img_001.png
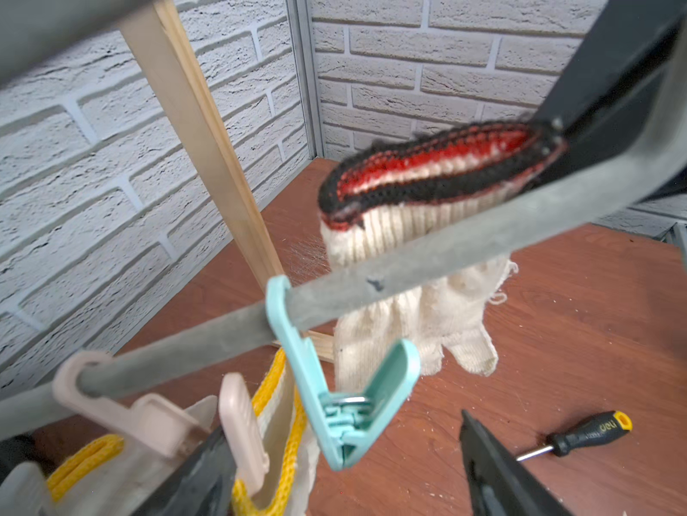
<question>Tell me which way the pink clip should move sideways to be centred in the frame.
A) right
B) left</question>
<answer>A)</answer>
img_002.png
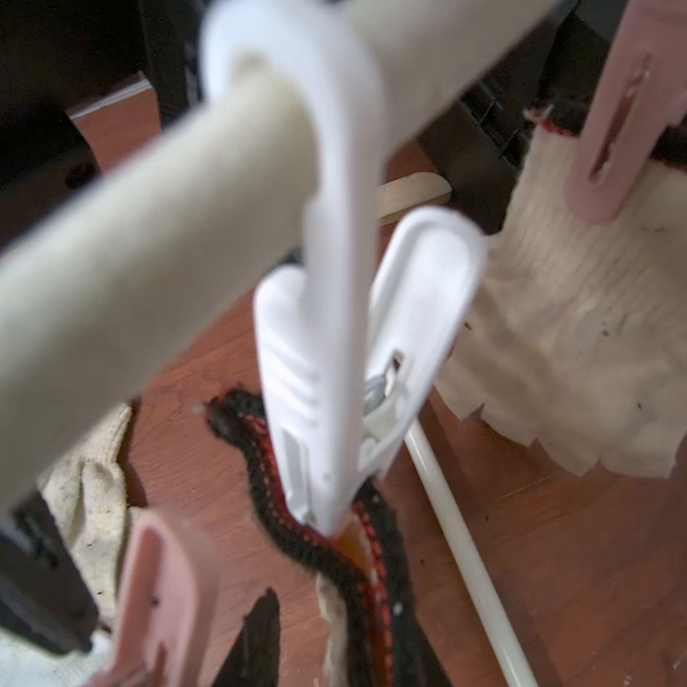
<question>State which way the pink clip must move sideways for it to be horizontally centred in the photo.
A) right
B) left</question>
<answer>B)</answer>
